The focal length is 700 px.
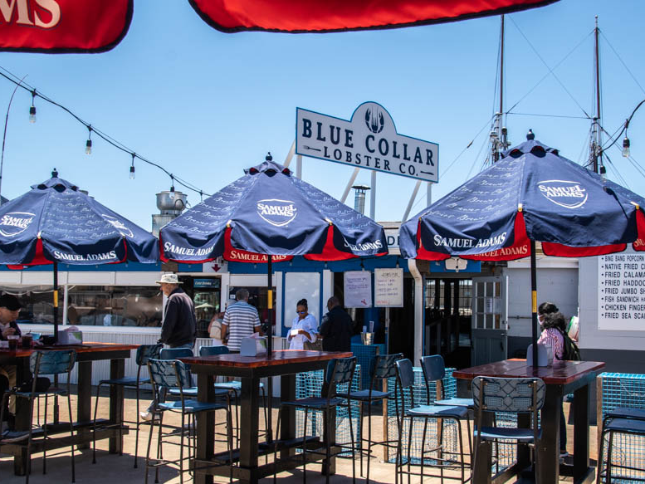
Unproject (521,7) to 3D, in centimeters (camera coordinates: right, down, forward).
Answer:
(49, -57, 170)

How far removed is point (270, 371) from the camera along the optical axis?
5954 mm

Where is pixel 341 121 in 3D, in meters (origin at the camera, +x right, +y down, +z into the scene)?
(0.32, -2.04, 11.78)

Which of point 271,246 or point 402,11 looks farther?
point 271,246

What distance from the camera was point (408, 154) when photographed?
12906 mm

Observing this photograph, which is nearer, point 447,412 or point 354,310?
point 447,412

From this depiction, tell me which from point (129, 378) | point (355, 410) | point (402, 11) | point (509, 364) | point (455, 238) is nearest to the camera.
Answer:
point (402, 11)

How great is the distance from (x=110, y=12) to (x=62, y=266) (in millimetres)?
12576

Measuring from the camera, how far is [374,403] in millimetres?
10047

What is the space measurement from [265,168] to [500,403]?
3.45 meters

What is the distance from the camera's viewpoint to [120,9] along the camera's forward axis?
2.05 meters

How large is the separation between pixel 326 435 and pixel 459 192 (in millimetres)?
2493

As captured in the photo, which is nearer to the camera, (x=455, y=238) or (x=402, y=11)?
(x=402, y=11)

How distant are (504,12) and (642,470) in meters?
5.23

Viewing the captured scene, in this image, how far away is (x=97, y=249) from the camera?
23.3 ft

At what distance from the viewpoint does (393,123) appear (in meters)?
12.5

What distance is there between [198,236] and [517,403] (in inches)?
119

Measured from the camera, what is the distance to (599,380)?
7.68 meters

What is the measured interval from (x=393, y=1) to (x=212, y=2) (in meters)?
0.49

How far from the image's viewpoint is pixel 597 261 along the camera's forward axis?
10217 millimetres

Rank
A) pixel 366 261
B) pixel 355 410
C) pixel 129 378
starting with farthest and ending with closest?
pixel 366 261, pixel 355 410, pixel 129 378

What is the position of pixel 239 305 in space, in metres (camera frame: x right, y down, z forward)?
(-1.26, 0.97, 10.59)

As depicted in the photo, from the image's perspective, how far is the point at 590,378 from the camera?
20.5 ft
